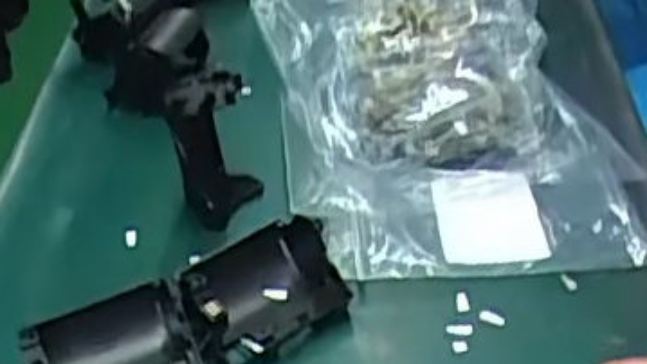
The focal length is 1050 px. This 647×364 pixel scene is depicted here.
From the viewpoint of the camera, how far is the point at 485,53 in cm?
66.1

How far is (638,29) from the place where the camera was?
1.127 meters

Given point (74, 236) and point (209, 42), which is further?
point (209, 42)

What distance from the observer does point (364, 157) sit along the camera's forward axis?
56.8cm

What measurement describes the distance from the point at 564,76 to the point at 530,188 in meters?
0.132

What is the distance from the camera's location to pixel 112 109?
2.090 feet

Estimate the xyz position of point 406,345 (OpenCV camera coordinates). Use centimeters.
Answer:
(3.7, 7.4, 47.3)

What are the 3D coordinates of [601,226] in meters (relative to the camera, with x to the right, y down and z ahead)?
(0.136, 0.022, 0.526)

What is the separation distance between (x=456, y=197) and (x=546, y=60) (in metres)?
0.157

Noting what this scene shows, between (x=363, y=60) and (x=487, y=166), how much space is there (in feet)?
0.491

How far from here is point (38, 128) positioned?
2.024 ft

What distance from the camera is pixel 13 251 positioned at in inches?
21.32

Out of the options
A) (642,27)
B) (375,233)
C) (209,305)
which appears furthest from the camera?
(642,27)

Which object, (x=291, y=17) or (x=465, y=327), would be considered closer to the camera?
(x=465, y=327)

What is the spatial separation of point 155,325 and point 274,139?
26.4cm

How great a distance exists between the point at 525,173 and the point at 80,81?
0.286m

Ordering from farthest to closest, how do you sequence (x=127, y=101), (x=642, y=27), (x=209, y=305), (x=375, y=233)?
(x=642, y=27)
(x=127, y=101)
(x=375, y=233)
(x=209, y=305)

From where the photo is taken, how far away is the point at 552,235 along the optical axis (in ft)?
1.724

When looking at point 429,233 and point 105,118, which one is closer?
point 429,233

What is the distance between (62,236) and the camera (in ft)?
1.828

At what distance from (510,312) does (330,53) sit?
266mm

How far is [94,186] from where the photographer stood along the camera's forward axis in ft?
1.935

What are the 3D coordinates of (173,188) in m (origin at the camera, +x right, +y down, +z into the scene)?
(-0.087, 0.004, 0.603)
